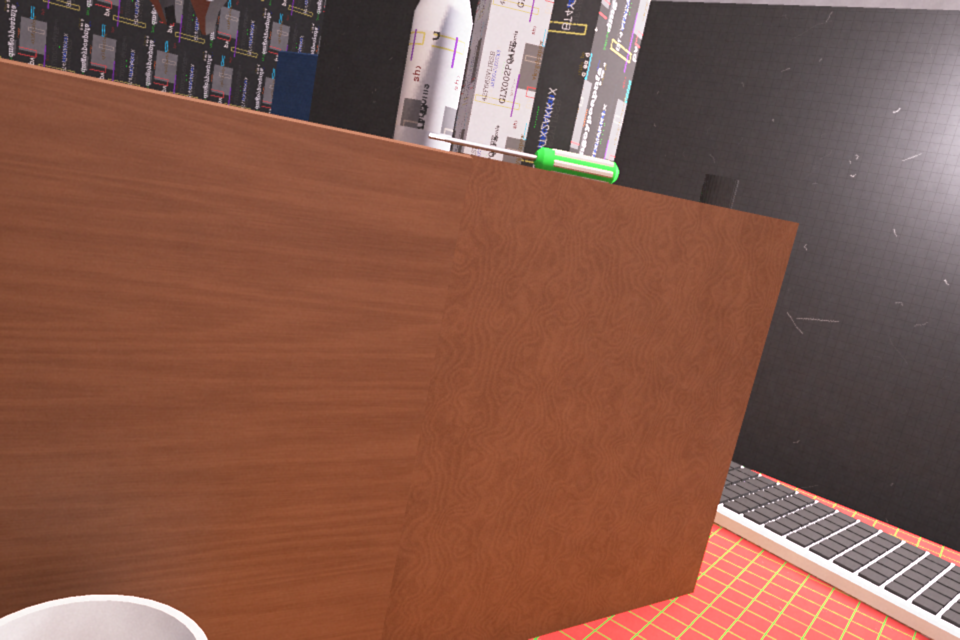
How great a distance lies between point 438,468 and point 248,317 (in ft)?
0.41

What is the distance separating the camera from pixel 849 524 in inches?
25.41

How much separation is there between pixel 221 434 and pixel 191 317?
0.156 ft

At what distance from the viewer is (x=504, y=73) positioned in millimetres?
446

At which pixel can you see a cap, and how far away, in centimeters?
(718, 191), 44.4 centimeters

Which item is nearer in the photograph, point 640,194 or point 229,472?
point 229,472

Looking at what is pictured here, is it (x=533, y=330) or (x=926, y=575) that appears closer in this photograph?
(x=533, y=330)

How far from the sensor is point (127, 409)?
0.26 meters

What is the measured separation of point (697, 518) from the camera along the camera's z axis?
48.4 centimetres

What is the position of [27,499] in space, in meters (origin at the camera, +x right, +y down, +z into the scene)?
(-0.154, 0.061, 0.248)

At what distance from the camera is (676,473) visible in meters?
0.46

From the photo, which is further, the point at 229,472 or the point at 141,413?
the point at 229,472

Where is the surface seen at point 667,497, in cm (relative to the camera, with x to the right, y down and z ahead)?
(11.7, 11.1, 45.8)

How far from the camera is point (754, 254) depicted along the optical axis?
438 millimetres

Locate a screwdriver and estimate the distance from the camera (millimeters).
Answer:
(552, 160), 447 millimeters

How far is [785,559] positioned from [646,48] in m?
0.63

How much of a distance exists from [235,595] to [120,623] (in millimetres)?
55

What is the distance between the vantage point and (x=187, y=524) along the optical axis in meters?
0.28

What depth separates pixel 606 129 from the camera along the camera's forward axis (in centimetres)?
53.3
